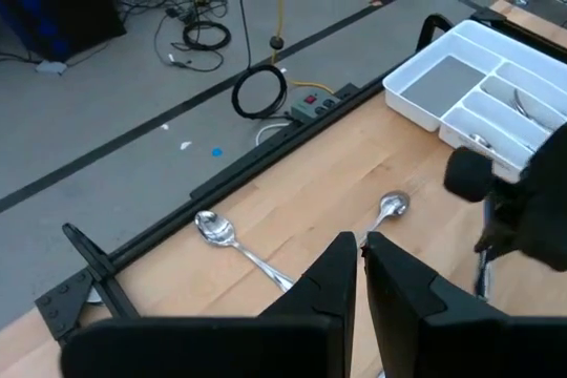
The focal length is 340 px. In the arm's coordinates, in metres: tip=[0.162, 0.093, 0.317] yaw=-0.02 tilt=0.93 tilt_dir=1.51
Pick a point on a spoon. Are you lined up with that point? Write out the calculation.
Spoon: pixel (215, 226)
Spot straight below the gripper: (324, 370)
Gap right in the image: about -0.150 m
Gap up in the image: about 0.171 m
Image right, in the arm's axes = (cos(yaw), sin(yaw)) = (cos(-0.02), sin(-0.02)) = (1.000, -0.020)
Image up, in the arm's axes = (-sin(yaw), cos(yaw)) = (0.020, 1.000)
Move = gap right * image right + gap up * image up = -0.150 * (1.000, -0.020) + 0.171 * (0.020, 1.000) = (-0.147, 0.174) m
Target = tip + move = (0.162, 0.093) + (-0.147, 0.174) = (0.015, 0.267) m
Distance to move = sqrt((-0.147)^2 + 0.174^2) = 0.228 m
Lined up (within 0.02 m)? 0.228 >= 0.02, so no
